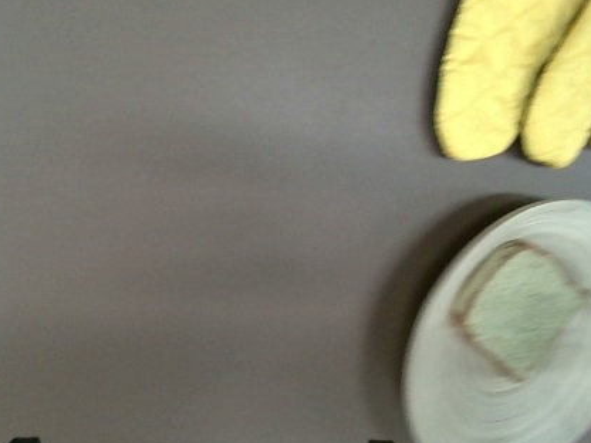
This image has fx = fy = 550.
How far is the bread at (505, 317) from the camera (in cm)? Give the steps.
Physical span: about 11.6 cm
Edge pixels: (479, 350), (555, 258)
Span in the image = sqrt((555 - 479)^2 + (350 - 258)^2) = 119 px
Distance from the camera = focal length * physical span / span in the image = 550 * 11.6 / 119 = 53.6 cm
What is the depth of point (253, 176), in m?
0.439
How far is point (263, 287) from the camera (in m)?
0.469
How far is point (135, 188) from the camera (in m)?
0.409
